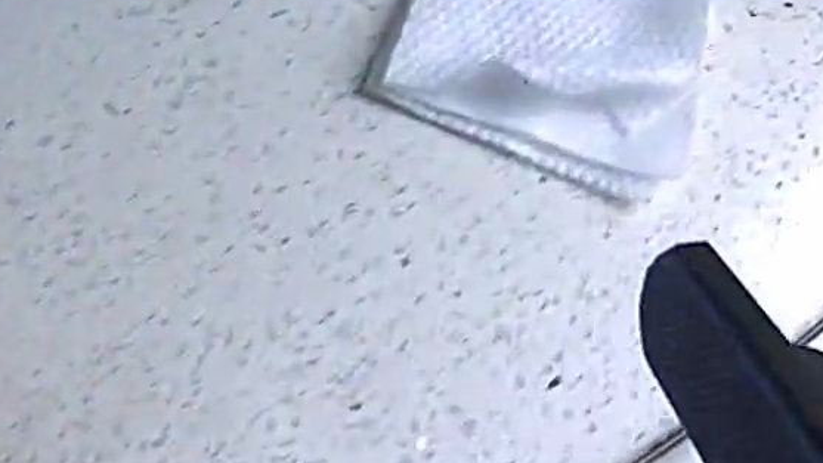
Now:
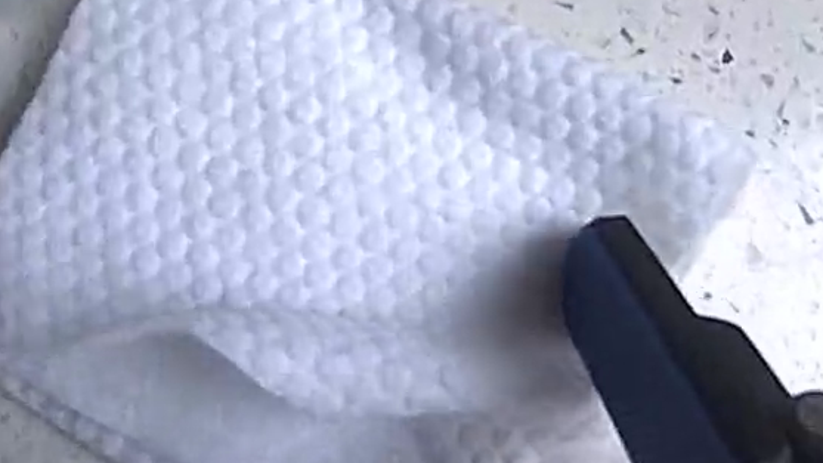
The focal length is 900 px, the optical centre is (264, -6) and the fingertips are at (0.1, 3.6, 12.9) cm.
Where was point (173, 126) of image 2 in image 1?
out of view
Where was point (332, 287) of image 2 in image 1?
[560, 43]
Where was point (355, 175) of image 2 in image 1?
[563, 0]
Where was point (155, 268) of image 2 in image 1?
[486, 43]
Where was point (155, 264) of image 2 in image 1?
[486, 41]
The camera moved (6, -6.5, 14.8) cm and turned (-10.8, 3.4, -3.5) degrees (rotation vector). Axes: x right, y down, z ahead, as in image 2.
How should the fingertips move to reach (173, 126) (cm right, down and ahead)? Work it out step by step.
In image 1: out of view, so can't triangulate
Depth ≈ 11.6 cm
Right of the camera = (x - centre x) × depth / focal length = (173 - 264) × 11.6 / 900 = -1.2 cm
Down from the camera = (y - centre y) × depth / focal length = (126 - (-6)) × 11.6 / 900 = 1.7 cm
Offset = (right, down, depth) - fingertips = (-1.2, 1.7, 11.6) - (0.1, 3.6, 12.9) = (-1.3, -1.9, -1.3) cm
Would closing now pinch that exact spot? no
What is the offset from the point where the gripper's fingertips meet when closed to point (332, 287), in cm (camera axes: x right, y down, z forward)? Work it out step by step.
In image 1: (560, 43)
Lens distortion: small
With the camera's turn undone = (560, 43) rotated by (10.8, -3.4, 3.5) degrees = (505, -110)
Shift in y = -110 - 287 = -397 px
Pixels from centre = -110 - (-6) = -104 px
Depth = (focal length × move down - pixels from centre × move ahead) / shift = (900 × (-6.5) - (-104) × 14.8) / (-397) = (-5850 - (-1539.2)) / (-397) = -4310.8 / (-397) = 10.9 cm
Right of the camera ≈ 0.9 cm
Down from the camera ≈ 3.7 cm
Offset = (right, down, depth) - fingertips = (0.9, 3.7, 10.9) - (0.1, 3.6, 12.9) = (0.8, 0.1, -2.0) cm
Would closing now pinch that exact spot? yes
